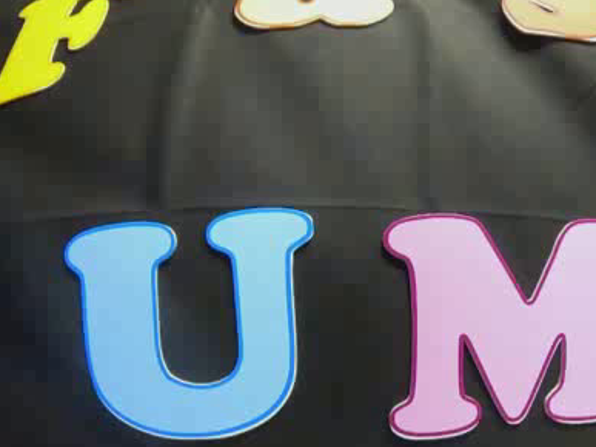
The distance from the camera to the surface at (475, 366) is 54 cm.
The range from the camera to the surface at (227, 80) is 74 cm.
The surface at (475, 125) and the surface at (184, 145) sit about 41 cm from each other.
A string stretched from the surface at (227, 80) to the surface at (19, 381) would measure 58 cm.
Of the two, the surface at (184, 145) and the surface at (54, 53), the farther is the surface at (54, 53).
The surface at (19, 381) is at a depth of 62 cm.
